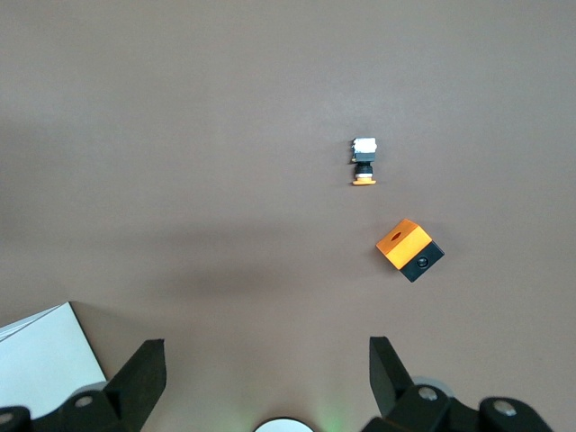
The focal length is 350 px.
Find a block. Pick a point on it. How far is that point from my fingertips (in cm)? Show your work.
Where the fingertips would meet: at (267, 344), depth ≈ 16.4 cm
Block: at (409, 247), depth ≈ 55.5 cm
Forward = object depth - fingertip depth = 55.5 - 16.4 = 39.1 cm
Right of the fingertips ≈ 20.0 cm
Down from the fingertips ≈ -1.1 cm
Total distance = √(forward² + right² + down²) = √(39.1² + 20.0² + (-1.1)²) = 43.9 cm
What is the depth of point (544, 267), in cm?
63.1
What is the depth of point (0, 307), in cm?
66.6
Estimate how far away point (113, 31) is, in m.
0.58
